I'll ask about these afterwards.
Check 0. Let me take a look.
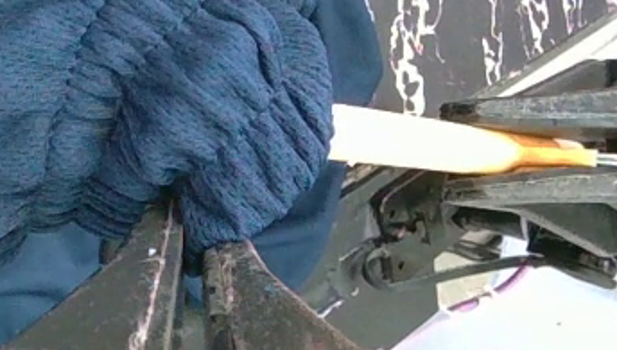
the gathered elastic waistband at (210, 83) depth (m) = 0.124
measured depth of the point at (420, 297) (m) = 0.581
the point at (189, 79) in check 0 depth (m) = 0.123
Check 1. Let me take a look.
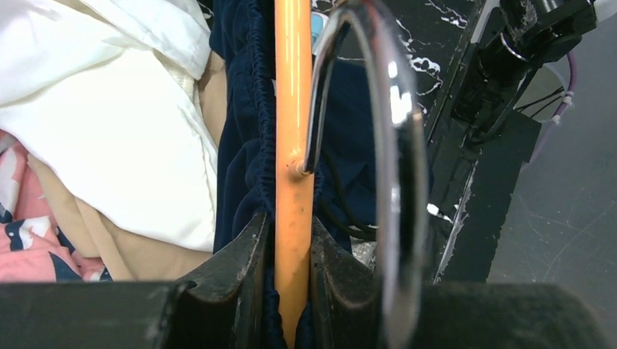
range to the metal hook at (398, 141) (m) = 0.048
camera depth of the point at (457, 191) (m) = 0.433
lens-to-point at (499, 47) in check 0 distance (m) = 0.602
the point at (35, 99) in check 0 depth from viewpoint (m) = 0.125
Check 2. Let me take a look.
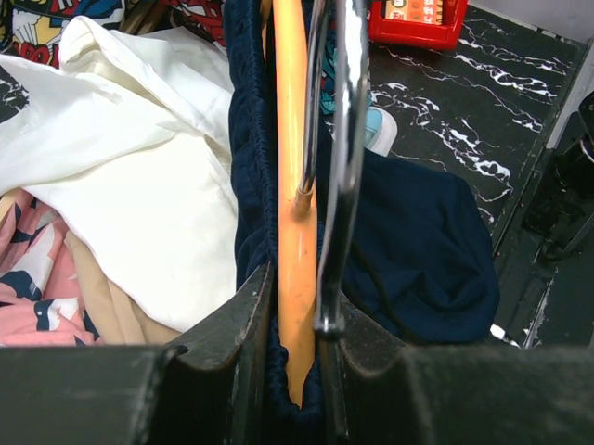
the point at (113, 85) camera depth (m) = 0.403
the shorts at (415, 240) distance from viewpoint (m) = 0.432
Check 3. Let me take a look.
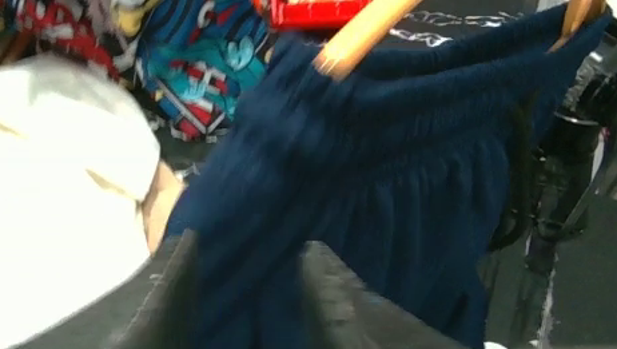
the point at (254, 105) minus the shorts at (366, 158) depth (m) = -0.026
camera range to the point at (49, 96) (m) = 0.546
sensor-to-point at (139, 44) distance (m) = 0.563
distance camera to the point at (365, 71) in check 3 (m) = 0.169
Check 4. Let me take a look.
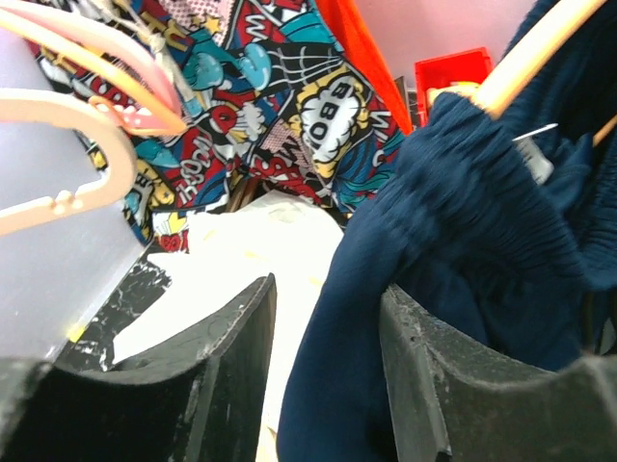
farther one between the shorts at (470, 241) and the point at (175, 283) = point at (175, 283)
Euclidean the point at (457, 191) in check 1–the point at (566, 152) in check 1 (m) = 0.166
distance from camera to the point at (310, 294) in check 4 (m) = 0.525
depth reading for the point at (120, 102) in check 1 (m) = 0.353
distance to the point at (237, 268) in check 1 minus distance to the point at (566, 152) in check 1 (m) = -0.381
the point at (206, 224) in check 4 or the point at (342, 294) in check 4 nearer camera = point at (342, 294) in check 4
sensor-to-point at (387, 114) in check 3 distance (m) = 0.181
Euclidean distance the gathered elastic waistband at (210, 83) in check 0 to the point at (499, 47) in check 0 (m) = 0.510
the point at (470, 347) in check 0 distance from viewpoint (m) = 0.644
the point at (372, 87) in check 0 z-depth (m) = 0.464
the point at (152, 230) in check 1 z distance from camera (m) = 0.327
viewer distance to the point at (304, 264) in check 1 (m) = 0.112
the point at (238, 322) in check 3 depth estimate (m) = 0.161
